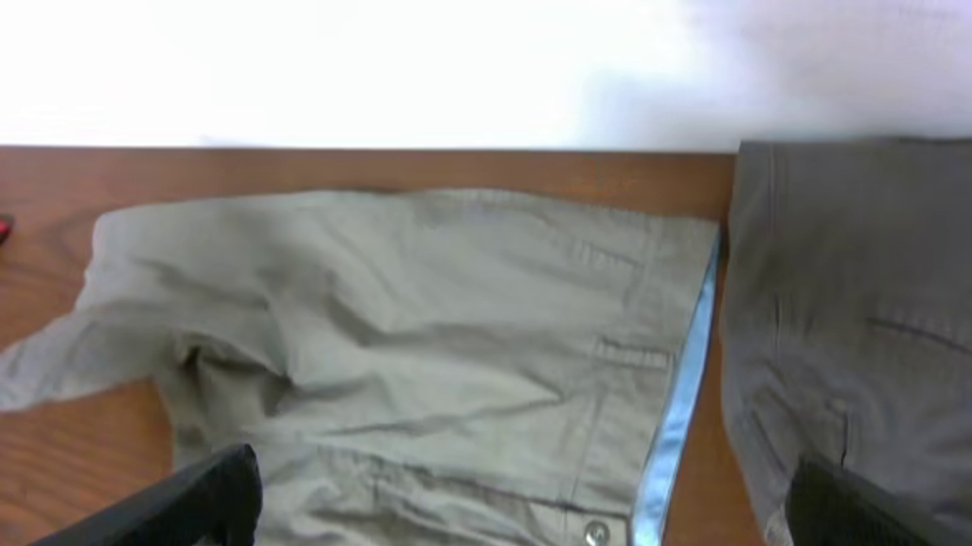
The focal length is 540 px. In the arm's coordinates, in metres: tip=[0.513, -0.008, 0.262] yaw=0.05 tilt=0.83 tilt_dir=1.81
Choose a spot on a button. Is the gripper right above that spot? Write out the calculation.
Button: at (594, 533)
Where the gripper would land: (610, 504)
Offset right in the picture: about -0.011 m
Offset up in the picture: about -0.017 m
Picture right, in the arm's axes = (cos(yaw), sin(yaw)) = (cos(0.05), sin(0.05)) = (0.999, 0.050)
Picture up, in the arm's axes = (-sin(yaw), cos(yaw)) = (-0.050, 0.999)
Move = offset right * picture right + offset up * picture up = -0.011 * (0.999, 0.050) + (-0.017) * (-0.050, 0.999) = (-0.010, -0.018) m
Goal = tip + move = (0.513, -0.008) + (-0.010, -0.018) = (0.503, -0.026) m
Distance to move = sqrt((-0.010)^2 + (-0.018)^2) = 0.021 m
Lined up (within 0.02 m)? 0.021 >= 0.02, so no
